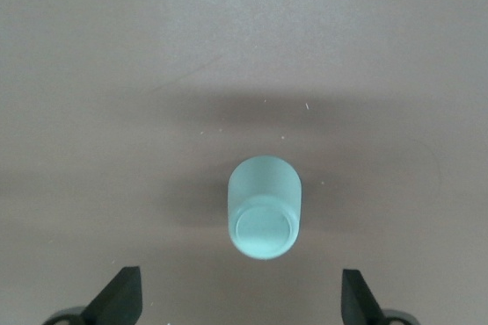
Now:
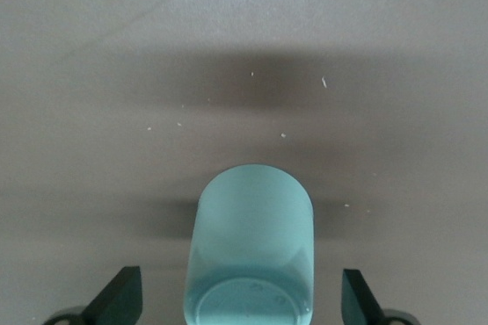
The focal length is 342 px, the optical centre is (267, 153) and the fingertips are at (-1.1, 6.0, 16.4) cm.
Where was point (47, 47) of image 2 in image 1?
[146, 84]
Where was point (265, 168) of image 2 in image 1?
[271, 158]
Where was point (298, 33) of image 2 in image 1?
[292, 78]
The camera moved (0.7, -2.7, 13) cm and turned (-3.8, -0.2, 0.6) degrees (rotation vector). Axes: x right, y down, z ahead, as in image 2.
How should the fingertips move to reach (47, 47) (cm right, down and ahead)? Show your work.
Same point in image 1: (146, 84)
Lens distortion: small
Corrected for the turn = (146, 84) rotated by (3.8, 0.2, -0.6) degrees = (145, 61)
Disparity in x = 145 - 47 = 98 px
Pixels from centre = 145 - 267 = -122 px
Depth = (focal length · move right - pixels from centre · move ahead) / disparity = (342 · 0.7 - (-122) · 13) / 98 = (239.4 - (-1586)) / 98 = 1825.4 / 98 = 18.6 cm
Right of the camera ≈ -12.2 cm
Down from the camera ≈ -5.9 cm
Offset = (right, down, depth) - fingertips = (-12.2, -5.9, 18.6) - (-1.1, 6.0, 16.4) = (-11.1, -11.9, 2.2) cm
Would closing now pinch that exact spot? no
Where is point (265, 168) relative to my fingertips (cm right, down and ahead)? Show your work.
Same point in image 1: (271, 158)
Lens distortion: small
Corrected for the turn = (271, 158) rotated by (3.8, 0.2, -0.6) degrees = (272, 135)
Disparity in y = 135 - 168 = -33 px
Pixels from centre = 135 - 153 = -18 px
Depth = (focal length · move down - pixels from centre · move ahead) / disparity = (342 · (-2.7) - (-18) · 13) / (-33) = (-923.4 - (-234)) / (-33) = -689.4 / (-33) = 20.9 cm
Right of the camera = (x - centre x) · depth / focal length = (265 - 267) · 20.9 / 342 = -0.1 cm
Down from the camera = (y - centre y) · depth / focal length = (168 - 153) · 20.9 / 342 = 0.9 cm
Offset = (right, down, depth) - fingertips = (-0.1, 0.9, 20.9) - (-1.1, 6.0, 16.4) = (1.0, -5.1, 4.5) cm
Would closing now pinch that exact spot? no
